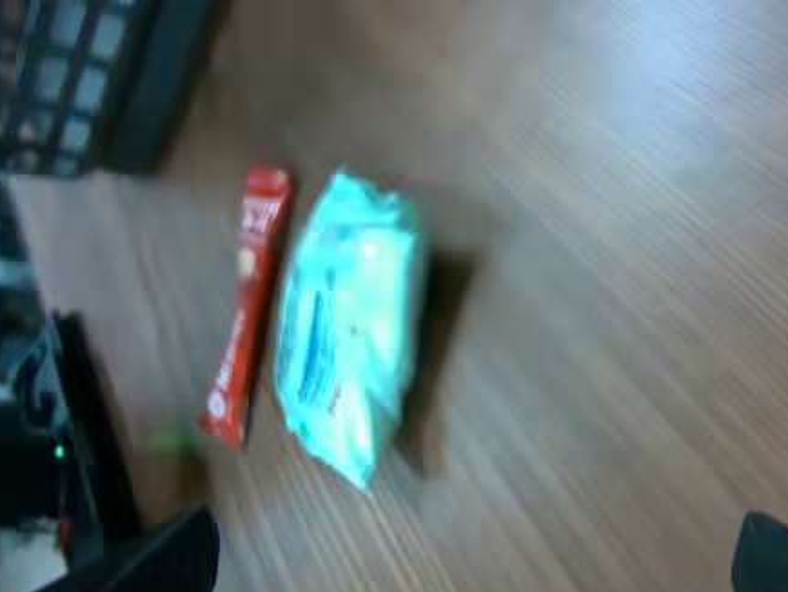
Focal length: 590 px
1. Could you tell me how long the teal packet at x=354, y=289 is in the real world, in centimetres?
12 centimetres
